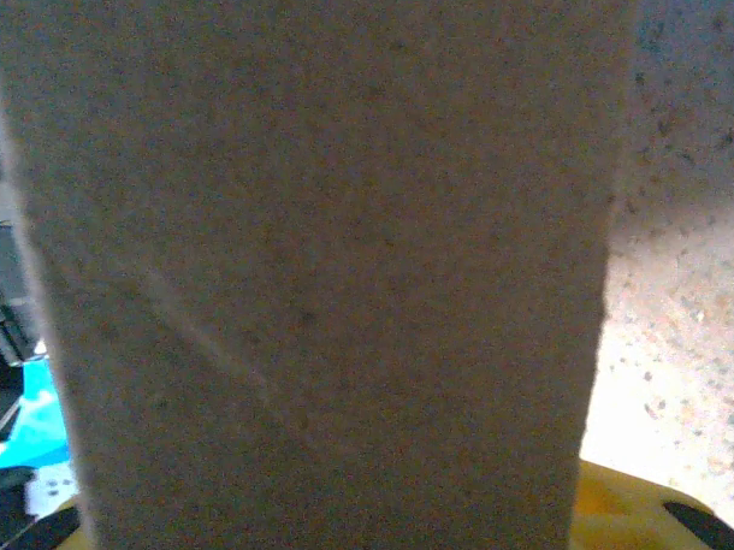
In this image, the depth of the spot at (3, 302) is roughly 22.2 centimetres.
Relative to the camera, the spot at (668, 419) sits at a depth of 11.1 centimetres.
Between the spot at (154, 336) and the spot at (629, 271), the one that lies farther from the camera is the spot at (629, 271).
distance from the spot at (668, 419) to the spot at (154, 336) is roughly 11.8 centimetres
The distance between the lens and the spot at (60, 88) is 4.0 centimetres.
